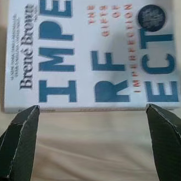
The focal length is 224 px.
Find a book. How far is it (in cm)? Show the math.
Position in the image: (89, 53)
Edge pixels: (6, 46), (175, 46)
Span in pixels = 175 − 6 = 169 px
Actual span ≈ 18.9 cm
Depth = focal length × actual span ÷ span in pixels = 224 × 18.9 ÷ 169 = 25.1 cm
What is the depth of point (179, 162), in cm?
7.7
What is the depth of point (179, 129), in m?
0.082
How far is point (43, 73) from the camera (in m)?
0.230
